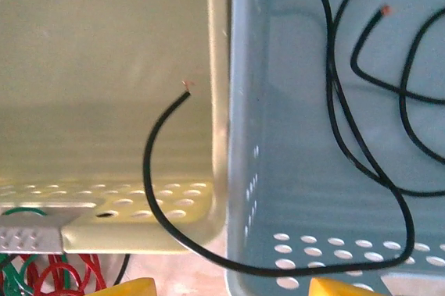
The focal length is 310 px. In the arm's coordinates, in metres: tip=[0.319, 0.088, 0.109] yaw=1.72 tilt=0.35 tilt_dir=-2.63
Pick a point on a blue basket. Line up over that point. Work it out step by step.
Blue basket: pixel (292, 143)
Spot straight below the gripper: (237, 276)
Offset right in the picture ≈ 0.024 m
Offset up in the picture ≈ 0.044 m
Picture right, in the arm's axes = (cos(yaw), sin(yaw)) = (cos(1.72), sin(1.72)) = (-0.149, 0.989)
Picture up, in the arm's axes = (-sin(yaw), cos(yaw)) = (-0.989, -0.149)
Move = offset right × picture right + offset up × picture up = 0.024 × (-0.149, 0.989) + 0.044 × (-0.989, -0.149) = (-0.047, 0.017) m
Goal = tip + move = (0.319, 0.088) + (-0.047, 0.017) = (0.272, 0.105) m
Distance to move = √((-0.047)² + 0.017²) = 0.050 m
Lined up already (within 0.02 m)? 0.050 ≥ 0.02, so no
